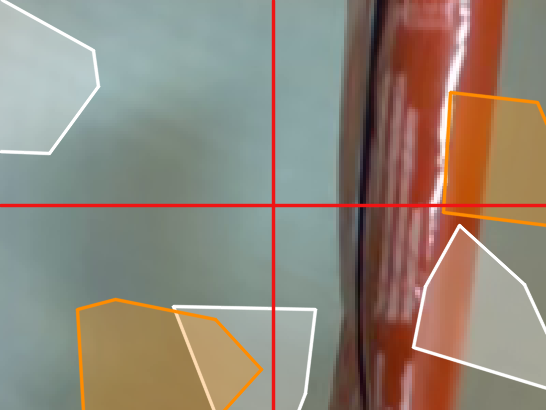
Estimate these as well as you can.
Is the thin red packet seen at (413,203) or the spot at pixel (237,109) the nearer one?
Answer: The thin red packet seen at (413,203).
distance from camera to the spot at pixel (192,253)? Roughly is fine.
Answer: 26 centimetres.
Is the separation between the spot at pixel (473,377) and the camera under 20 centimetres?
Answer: Nope.
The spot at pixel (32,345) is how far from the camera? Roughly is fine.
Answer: 25 centimetres.
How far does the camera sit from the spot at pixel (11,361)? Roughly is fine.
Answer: 25 centimetres.
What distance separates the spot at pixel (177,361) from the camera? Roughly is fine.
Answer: 26 centimetres.
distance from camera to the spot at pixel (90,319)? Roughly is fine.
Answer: 26 centimetres.
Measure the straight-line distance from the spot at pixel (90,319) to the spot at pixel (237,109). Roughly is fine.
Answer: 8 centimetres.
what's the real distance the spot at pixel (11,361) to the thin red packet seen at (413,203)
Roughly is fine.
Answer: 20 centimetres.
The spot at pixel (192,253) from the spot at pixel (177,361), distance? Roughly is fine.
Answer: 3 centimetres.
